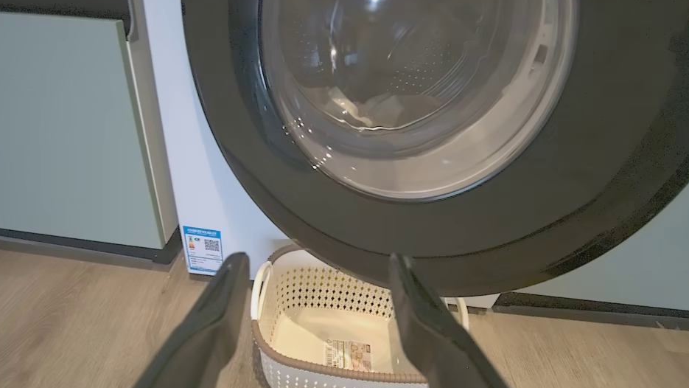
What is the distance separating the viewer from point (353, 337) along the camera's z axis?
2.098ft

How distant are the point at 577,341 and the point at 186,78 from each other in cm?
84.4

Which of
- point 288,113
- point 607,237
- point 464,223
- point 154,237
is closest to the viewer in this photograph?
point 607,237

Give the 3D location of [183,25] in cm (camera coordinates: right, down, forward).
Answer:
(-19.6, -20.4, 43.1)

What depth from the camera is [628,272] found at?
0.66 metres

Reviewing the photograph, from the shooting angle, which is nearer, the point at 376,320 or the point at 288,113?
the point at 288,113

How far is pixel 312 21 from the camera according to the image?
1.469ft

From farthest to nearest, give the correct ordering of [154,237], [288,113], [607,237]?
[154,237]
[288,113]
[607,237]

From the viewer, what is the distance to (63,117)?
1.641ft

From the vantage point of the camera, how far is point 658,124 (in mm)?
251

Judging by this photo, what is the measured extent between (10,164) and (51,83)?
19.5cm

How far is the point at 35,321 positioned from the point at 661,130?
0.89m

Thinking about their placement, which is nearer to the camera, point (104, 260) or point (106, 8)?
point (106, 8)

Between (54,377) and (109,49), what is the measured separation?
0.51 meters

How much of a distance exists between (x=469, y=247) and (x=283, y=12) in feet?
1.13

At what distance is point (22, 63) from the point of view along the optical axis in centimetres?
45.6

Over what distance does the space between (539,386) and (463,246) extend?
428 mm

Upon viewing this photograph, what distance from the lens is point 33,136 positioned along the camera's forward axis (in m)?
0.52

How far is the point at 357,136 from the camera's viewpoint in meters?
0.52

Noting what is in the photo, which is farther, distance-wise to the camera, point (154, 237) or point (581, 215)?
point (154, 237)

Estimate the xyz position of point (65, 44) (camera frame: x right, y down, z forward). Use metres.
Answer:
(-0.360, -0.195, 0.443)

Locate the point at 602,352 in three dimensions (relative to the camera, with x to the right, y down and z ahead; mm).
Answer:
(505, 310, 708)

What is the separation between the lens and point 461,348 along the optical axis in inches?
2.62
